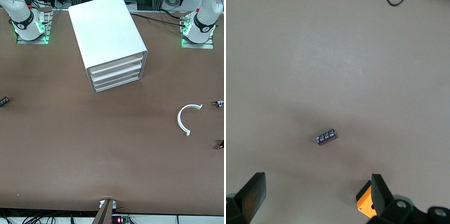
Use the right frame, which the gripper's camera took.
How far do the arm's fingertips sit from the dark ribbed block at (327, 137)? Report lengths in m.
0.380 m.
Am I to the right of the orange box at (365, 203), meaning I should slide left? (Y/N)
N.
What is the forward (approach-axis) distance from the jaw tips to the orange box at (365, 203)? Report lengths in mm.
345 mm.
